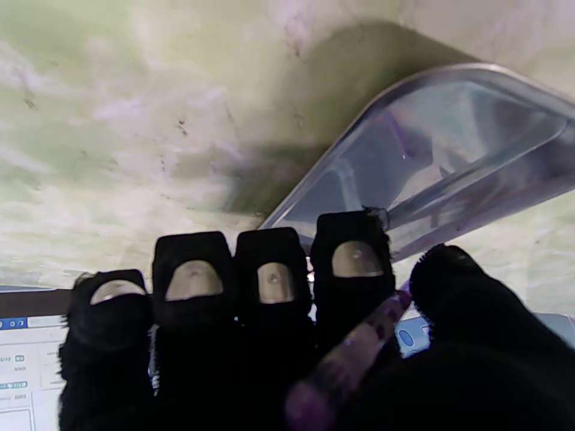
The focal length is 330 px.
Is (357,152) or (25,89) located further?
(357,152)

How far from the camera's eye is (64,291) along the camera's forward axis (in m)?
0.43

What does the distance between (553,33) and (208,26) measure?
101mm

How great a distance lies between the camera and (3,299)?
15.72 inches

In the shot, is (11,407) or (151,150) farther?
(11,407)

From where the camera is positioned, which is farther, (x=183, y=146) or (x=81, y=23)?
(x=183, y=146)

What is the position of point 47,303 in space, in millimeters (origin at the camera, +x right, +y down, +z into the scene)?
(-314, 115, 412)

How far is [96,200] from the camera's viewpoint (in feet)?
0.59

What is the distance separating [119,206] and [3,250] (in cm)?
14.2

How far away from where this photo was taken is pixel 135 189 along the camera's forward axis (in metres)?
0.17

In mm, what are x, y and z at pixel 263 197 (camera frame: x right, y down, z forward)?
(-14, -10, 184)

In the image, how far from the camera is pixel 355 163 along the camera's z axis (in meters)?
0.15

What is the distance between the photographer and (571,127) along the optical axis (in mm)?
131

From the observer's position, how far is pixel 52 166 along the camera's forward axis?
14.8 centimetres

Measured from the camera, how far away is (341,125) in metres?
0.13

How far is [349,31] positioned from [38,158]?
0.465 ft

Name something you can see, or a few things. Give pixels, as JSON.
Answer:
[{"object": "thin glass rod", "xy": [356, 341]}]

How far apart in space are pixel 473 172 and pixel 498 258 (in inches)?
7.51
